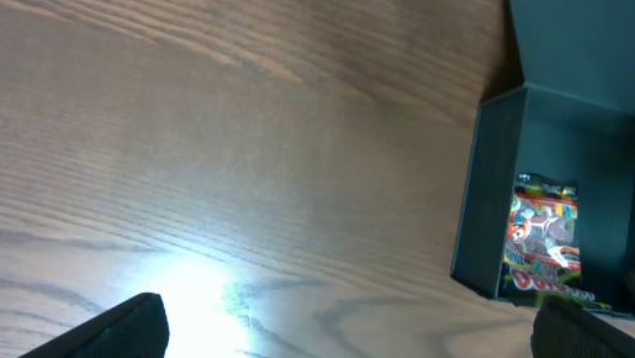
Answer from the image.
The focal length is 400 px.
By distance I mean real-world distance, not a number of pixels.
A straight line from the spot at pixel (157, 227) to the spot at pixel (617, 335) would be 367 mm long.
The distance from the spot at pixel (189, 353) to the spot at pixel (530, 90) is 386 mm.
Relative to the camera, the spot at pixel (157, 227) sits at a depth of 376 mm.
